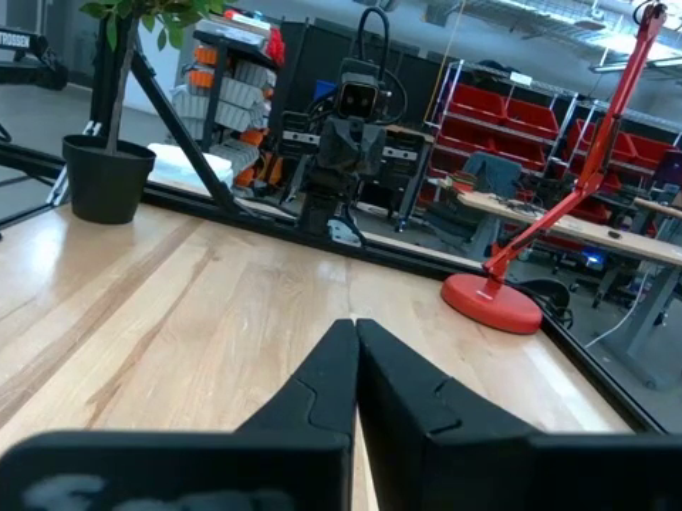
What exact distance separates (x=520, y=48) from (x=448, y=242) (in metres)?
2.596

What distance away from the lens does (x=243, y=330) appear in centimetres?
45.3

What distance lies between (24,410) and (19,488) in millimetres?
316

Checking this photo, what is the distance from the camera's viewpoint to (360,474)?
1.051 ft

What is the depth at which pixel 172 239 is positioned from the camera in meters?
0.621

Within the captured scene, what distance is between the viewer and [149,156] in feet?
2.087

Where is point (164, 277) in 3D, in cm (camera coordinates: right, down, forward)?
(-20.0, 2.5, 50.6)

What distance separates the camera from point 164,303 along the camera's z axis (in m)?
0.457

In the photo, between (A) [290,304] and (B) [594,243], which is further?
(B) [594,243]

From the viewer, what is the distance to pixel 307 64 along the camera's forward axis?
4.773 metres

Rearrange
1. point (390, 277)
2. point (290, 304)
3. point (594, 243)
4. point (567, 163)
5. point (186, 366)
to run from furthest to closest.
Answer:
1. point (567, 163)
2. point (594, 243)
3. point (390, 277)
4. point (290, 304)
5. point (186, 366)

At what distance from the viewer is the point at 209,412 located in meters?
0.333

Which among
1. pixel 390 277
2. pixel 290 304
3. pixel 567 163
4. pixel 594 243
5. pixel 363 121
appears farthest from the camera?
pixel 567 163

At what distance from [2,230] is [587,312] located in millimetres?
3907

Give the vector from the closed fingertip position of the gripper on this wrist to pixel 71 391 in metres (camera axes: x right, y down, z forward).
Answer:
(-0.192, 0.077, 0.199)

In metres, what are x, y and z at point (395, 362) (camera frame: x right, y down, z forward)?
(0.009, 0.019, 0.080)

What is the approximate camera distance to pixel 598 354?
2.989 m

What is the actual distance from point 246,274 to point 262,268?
0.127 ft

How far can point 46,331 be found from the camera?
359 mm

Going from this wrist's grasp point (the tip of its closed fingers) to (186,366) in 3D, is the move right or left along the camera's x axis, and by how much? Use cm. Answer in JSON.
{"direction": "left", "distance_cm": 13.1}

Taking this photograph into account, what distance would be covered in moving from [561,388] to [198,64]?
2.613 meters

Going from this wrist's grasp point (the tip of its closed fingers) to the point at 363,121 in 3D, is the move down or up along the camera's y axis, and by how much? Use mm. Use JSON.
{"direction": "up", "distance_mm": 192}

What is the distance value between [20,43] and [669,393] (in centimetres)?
338.0

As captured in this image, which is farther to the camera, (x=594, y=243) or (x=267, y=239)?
(x=594, y=243)

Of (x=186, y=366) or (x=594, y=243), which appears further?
(x=594, y=243)

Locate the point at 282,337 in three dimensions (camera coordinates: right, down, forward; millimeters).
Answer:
(-61, 83, 464)

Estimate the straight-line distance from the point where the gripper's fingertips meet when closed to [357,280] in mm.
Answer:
569
